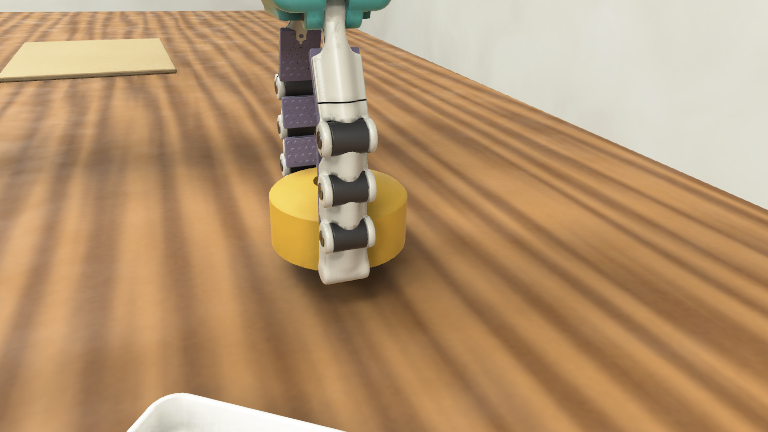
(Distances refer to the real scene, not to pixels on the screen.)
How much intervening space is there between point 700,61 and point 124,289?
1.141 metres

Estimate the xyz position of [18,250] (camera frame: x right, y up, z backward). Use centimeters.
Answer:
(-22.0, -2.1, -33.6)

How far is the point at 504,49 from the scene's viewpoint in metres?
1.720

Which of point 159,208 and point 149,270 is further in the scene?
point 159,208

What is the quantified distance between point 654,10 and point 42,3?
9.532ft

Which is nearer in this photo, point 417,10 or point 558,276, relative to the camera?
point 558,276

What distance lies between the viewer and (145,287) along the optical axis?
304 mm

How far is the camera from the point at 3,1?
277.0 centimetres

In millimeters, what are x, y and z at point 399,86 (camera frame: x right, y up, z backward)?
(21, 178, -767)

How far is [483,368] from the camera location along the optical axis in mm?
253

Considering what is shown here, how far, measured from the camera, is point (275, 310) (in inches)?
11.36

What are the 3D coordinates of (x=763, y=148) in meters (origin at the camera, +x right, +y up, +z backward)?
(0.673, 0.120, -0.989)

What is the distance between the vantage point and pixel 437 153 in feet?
1.701

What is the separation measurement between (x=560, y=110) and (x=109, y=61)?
1.113 meters

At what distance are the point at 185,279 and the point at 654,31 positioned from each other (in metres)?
1.183

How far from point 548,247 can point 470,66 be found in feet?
5.486

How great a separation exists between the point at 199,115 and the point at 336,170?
419mm

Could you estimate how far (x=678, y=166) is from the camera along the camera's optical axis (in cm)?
116.5

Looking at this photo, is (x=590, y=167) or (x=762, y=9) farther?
(x=762, y=9)

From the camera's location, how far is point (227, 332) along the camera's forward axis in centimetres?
27.1

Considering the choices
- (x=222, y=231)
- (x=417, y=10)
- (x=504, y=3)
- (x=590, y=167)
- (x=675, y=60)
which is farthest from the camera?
(x=417, y=10)

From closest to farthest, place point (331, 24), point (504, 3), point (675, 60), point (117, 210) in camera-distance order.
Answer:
point (331, 24), point (117, 210), point (675, 60), point (504, 3)

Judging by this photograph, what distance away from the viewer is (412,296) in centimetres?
30.4
